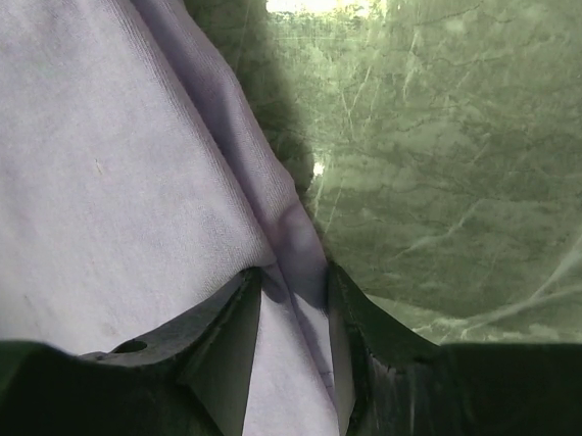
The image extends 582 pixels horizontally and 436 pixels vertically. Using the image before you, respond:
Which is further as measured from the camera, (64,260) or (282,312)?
(64,260)

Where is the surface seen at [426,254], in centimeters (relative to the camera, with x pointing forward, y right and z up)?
(13.2, 4.5, -1.2)

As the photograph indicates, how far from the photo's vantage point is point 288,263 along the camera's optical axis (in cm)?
14.3

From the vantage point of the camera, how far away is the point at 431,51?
0.344 feet

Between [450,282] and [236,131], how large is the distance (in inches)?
3.39

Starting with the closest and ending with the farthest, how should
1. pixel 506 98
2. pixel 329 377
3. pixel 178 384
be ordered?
pixel 178 384 < pixel 506 98 < pixel 329 377

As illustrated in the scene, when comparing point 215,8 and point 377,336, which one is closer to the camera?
point 377,336

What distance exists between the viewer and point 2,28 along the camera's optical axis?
13.4 centimetres

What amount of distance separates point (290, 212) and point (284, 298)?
3.4 cm

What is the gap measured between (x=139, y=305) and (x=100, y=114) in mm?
87

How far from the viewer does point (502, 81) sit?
0.333 feet

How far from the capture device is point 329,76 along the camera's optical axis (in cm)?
11.8

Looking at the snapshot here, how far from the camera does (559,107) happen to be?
3.91 inches

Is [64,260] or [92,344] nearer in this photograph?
[64,260]

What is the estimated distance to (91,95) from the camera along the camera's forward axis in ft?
0.438

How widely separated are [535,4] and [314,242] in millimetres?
92

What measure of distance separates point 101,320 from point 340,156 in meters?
0.149

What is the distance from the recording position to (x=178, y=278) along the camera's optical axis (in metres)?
0.161

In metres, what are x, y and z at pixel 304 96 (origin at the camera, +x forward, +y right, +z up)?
(0.124, 0.004, 0.037)

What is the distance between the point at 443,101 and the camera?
0.109m

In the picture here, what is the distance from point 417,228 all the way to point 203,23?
9.3 cm

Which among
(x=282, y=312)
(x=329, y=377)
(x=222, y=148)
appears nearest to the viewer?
(x=222, y=148)

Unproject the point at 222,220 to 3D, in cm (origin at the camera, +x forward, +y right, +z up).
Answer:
(13.5, -2.3, -0.1)
